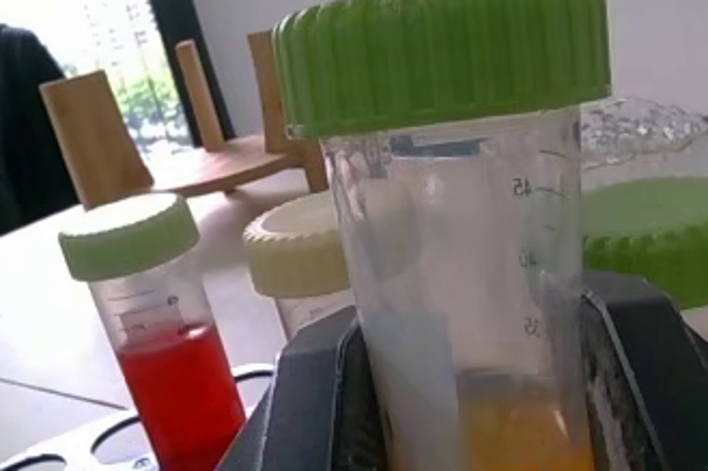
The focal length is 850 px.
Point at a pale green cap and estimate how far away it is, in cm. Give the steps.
Position in the image: (125, 237)
Edges: (64, 258), (193, 215)
Size in pixels = sqrt((193 - 64)**2 + (258 - 215)**2) = 136 px
True size ~ 3.4 cm
Depth = focal length * true size / size in pixels = 850 * 3.4 / 136 = 21.2 cm
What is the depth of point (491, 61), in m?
0.07
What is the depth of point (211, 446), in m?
0.23
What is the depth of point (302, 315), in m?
0.17
